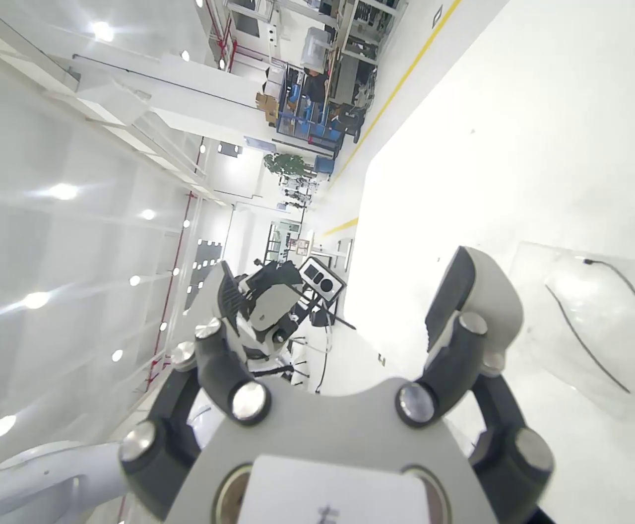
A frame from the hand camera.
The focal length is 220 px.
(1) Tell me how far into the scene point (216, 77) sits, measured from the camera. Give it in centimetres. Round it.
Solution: 462 centimetres
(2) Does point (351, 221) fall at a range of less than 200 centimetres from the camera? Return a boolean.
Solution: false
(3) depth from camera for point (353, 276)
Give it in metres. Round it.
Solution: 0.76 metres
